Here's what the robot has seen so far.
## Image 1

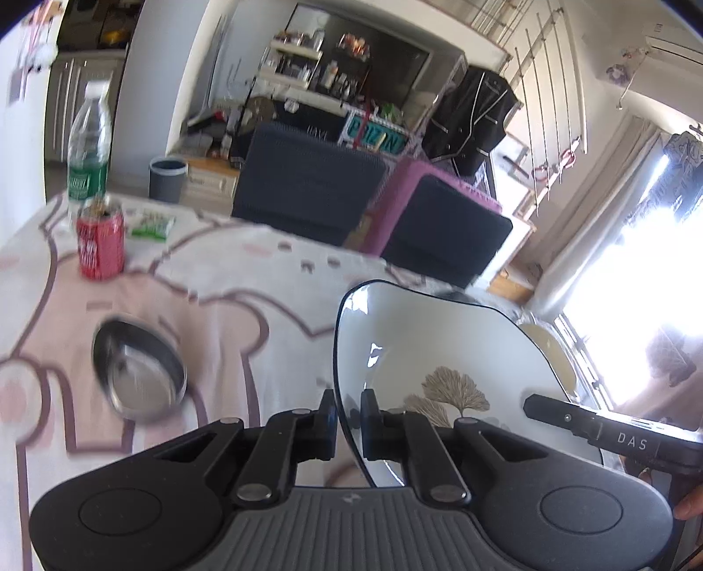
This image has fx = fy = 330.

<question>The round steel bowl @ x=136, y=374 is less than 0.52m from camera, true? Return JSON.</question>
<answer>{"result": true}</answer>
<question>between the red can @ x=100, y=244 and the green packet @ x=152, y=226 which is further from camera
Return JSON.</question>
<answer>{"result": "green packet"}</answer>
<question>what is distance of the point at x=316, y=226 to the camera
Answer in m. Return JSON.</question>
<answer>{"result_m": 0.974}</answer>
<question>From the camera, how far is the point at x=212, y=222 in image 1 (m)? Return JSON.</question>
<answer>{"result_m": 0.519}</answer>
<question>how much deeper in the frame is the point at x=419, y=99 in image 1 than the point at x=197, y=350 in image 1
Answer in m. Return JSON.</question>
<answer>{"result_m": 1.429}</answer>
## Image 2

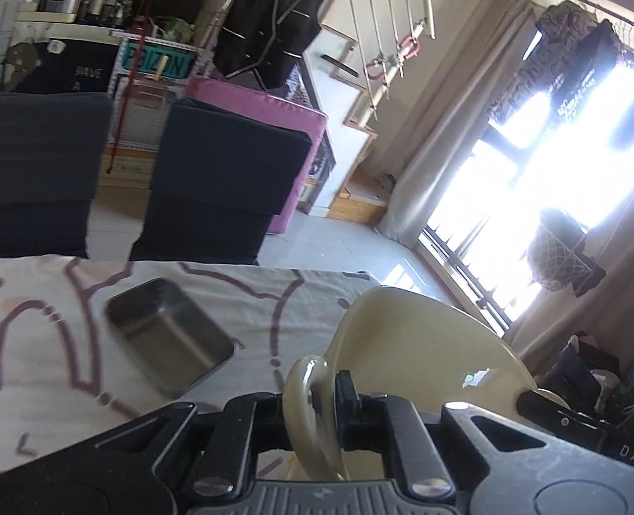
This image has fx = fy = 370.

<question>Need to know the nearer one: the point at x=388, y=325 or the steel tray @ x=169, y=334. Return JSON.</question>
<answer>{"result": "point at x=388, y=325"}</answer>
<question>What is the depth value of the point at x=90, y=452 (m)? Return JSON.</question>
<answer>{"result_m": 0.059}</answer>
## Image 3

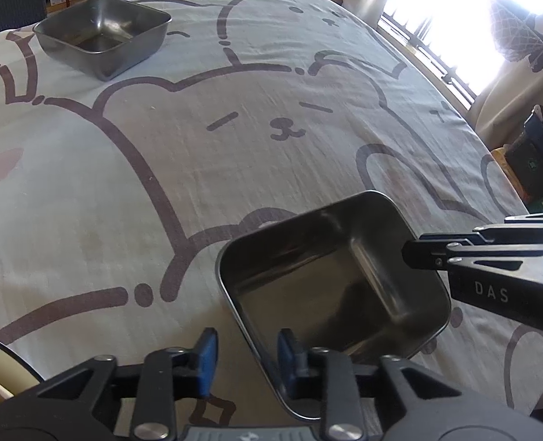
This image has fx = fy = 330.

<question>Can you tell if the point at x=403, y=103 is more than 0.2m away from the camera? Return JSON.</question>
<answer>{"result": true}</answer>
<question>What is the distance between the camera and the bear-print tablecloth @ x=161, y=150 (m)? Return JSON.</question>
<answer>{"result_m": 0.251}</answer>
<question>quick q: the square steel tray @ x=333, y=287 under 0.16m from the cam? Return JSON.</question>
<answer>{"result": false}</answer>
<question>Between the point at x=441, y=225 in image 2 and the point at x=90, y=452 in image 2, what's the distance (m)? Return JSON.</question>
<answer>{"result_m": 3.119}</answer>
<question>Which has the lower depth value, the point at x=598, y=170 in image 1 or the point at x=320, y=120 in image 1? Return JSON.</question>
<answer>{"result": "point at x=320, y=120 in image 1"}</answer>
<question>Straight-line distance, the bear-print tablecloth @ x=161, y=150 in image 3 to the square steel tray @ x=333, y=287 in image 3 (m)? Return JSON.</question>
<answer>{"result_m": 0.168}</answer>
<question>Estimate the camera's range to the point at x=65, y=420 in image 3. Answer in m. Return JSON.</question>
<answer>{"result_m": 0.051}</answer>
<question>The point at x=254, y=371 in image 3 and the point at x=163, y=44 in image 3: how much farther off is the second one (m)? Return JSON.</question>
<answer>{"result_m": 0.145}</answer>
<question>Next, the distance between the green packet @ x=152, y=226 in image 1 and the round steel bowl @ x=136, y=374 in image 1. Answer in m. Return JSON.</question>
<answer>{"result_m": 0.275}</answer>
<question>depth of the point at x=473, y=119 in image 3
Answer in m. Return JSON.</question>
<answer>{"result_m": 1.915}</answer>
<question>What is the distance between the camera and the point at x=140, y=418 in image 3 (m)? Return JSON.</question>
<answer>{"result_m": 0.058}</answer>
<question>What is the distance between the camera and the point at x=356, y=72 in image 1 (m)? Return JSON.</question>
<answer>{"result_m": 1.591}</answer>
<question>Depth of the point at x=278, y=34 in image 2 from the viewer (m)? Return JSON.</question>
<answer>{"result_m": 1.562}</answer>
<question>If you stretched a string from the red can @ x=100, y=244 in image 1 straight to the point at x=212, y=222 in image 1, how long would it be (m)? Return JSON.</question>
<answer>{"result_m": 0.238}</answer>
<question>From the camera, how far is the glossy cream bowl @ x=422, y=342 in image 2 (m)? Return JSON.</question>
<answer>{"result_m": 0.201}</answer>
